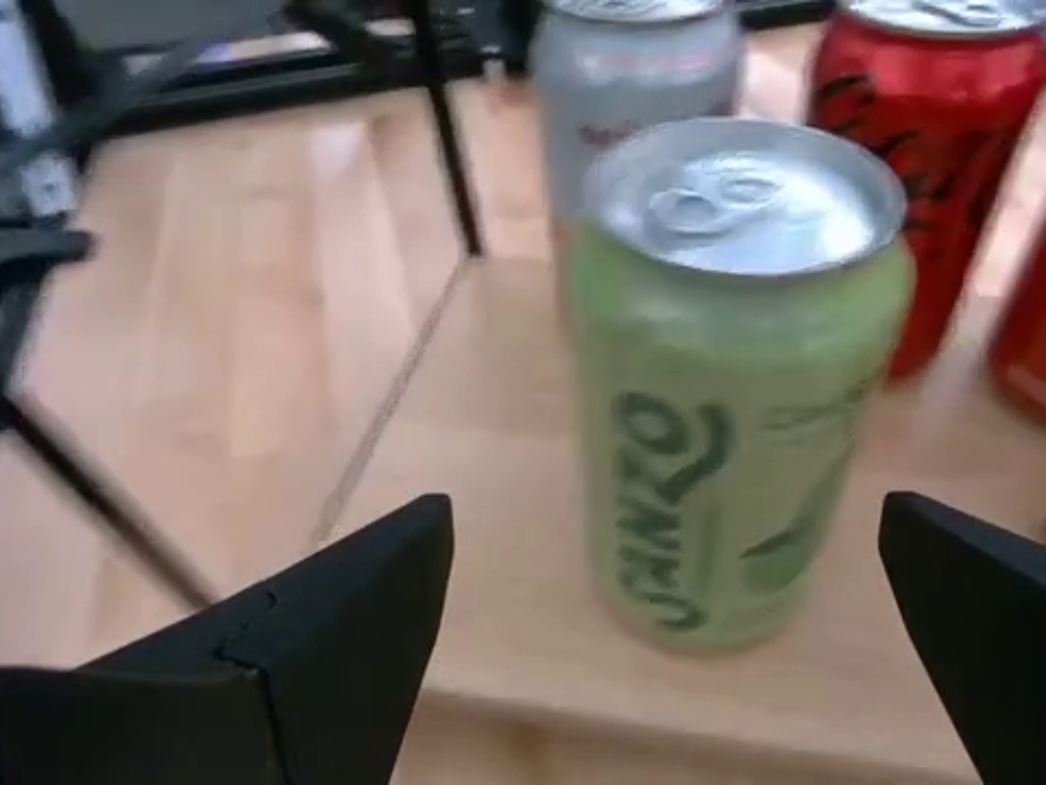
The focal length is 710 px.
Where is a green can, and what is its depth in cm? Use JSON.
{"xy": [742, 271], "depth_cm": 11.2}
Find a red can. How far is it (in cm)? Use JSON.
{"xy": [931, 66], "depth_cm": 18.0}
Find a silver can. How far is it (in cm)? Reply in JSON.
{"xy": [637, 57], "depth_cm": 19.4}
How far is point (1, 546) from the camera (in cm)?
28.0
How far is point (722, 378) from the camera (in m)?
0.12
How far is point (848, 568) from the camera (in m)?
0.21
